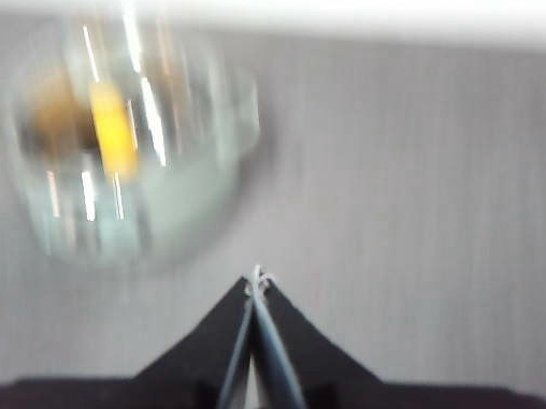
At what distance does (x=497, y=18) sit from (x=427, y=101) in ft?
0.728

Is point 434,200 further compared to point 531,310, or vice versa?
point 434,200

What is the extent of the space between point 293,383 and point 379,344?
404mm

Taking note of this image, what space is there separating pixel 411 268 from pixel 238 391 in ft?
1.430

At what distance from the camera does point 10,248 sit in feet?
1.781

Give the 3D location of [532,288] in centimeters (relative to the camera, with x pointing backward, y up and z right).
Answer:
(-49.2, -8.3, 25.7)

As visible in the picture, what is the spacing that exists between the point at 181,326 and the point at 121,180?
156mm

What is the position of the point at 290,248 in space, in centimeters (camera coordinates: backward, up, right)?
(-53.5, -4.9, 1.9)

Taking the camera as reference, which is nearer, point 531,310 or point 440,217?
point 531,310

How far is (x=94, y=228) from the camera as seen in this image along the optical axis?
0.455 m

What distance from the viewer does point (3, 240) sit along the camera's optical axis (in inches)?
21.65

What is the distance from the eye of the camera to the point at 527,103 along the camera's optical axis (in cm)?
67.8

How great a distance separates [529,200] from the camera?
567 mm

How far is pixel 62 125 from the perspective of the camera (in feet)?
1.865

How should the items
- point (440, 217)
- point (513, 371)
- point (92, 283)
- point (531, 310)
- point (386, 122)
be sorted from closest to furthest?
1. point (513, 371)
2. point (531, 310)
3. point (92, 283)
4. point (440, 217)
5. point (386, 122)

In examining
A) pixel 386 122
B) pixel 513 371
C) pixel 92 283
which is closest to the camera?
pixel 513 371

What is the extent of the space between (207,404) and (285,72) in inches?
28.12

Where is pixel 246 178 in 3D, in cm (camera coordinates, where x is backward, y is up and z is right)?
(-60.6, 3.2, -3.3)

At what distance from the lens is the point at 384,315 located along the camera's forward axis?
479mm

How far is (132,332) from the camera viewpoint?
0.476m

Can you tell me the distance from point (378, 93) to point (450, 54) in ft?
0.486

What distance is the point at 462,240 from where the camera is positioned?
53.3 centimetres

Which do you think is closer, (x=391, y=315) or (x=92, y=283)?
(x=391, y=315)
